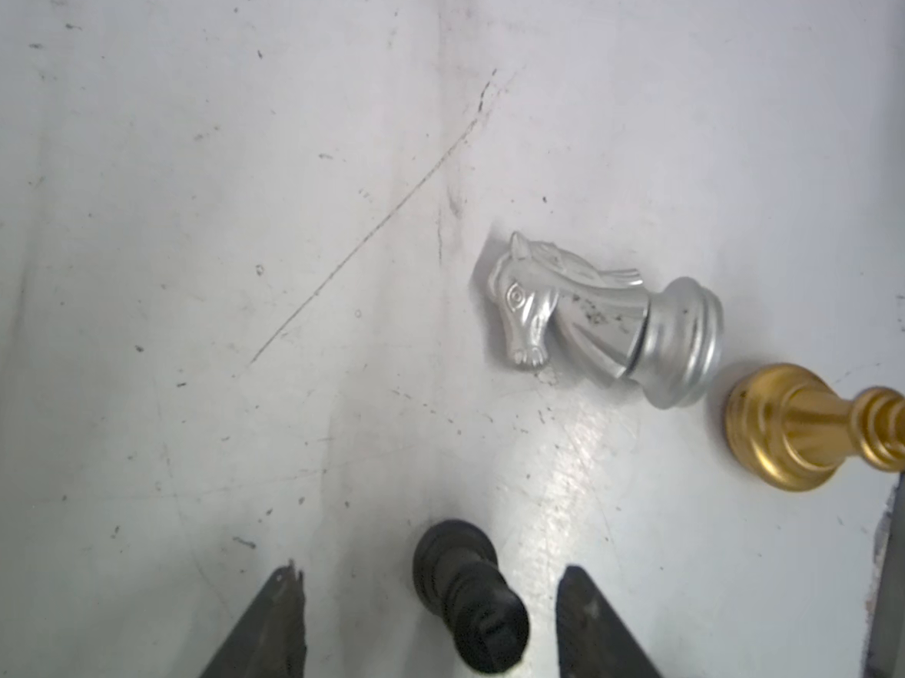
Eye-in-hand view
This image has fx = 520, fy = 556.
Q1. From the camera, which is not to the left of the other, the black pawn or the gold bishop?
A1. the gold bishop

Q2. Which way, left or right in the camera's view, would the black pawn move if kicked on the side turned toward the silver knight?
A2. left

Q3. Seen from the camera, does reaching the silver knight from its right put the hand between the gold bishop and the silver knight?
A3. yes

